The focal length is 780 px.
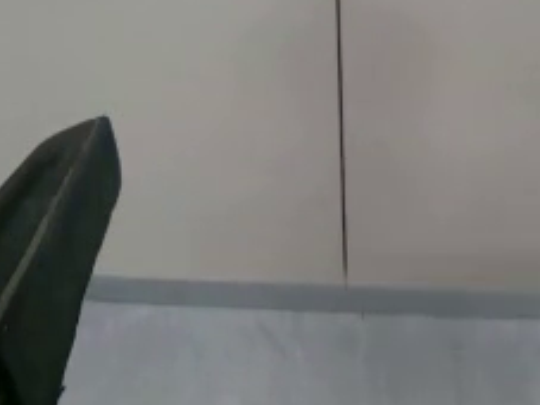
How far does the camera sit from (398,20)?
56.7 centimetres

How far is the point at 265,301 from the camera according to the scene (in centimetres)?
92.2

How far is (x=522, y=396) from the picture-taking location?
33.49 inches

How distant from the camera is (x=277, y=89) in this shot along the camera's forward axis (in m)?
0.627

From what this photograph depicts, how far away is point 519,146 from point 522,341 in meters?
0.334

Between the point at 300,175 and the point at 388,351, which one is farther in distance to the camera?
the point at 388,351

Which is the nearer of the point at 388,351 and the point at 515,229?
the point at 515,229

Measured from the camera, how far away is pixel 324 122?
25.51 inches

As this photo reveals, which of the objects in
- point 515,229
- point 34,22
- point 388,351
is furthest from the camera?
point 388,351

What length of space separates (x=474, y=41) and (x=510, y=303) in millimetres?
424

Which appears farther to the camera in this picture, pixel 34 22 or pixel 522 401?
pixel 522 401

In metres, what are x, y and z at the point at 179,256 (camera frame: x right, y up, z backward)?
(-0.089, -0.053, -0.800)

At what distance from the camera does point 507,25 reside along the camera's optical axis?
1.834 feet

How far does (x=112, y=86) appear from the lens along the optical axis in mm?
643

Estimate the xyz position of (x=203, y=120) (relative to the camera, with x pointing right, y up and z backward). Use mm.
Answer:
(-54, 70, -659)

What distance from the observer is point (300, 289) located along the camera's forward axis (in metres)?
0.830

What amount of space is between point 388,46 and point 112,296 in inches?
20.28

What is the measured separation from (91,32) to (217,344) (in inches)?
17.72

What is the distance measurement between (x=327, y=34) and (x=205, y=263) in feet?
1.012

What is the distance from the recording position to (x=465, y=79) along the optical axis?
60.0 cm

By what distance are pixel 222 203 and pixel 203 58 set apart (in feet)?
0.553

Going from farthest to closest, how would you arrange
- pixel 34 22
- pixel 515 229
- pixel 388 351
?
1. pixel 388 351
2. pixel 515 229
3. pixel 34 22

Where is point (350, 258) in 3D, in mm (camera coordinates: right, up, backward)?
(84, -56, -782)
